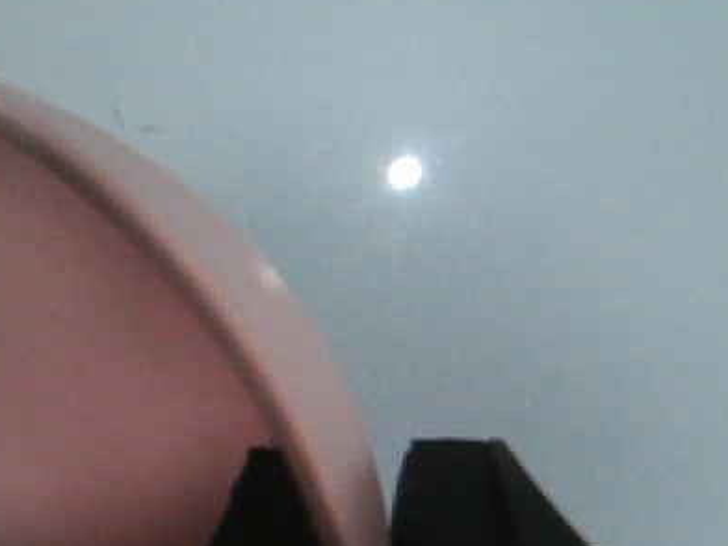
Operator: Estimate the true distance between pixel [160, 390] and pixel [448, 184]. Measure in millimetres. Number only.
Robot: 234
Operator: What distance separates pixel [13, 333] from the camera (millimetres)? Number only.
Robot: 138
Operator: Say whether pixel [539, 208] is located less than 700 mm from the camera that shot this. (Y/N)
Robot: Y
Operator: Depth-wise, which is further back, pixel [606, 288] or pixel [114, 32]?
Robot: pixel [114, 32]
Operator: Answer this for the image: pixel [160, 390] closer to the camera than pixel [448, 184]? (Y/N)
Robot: Y
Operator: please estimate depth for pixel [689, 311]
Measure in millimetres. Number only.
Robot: 319
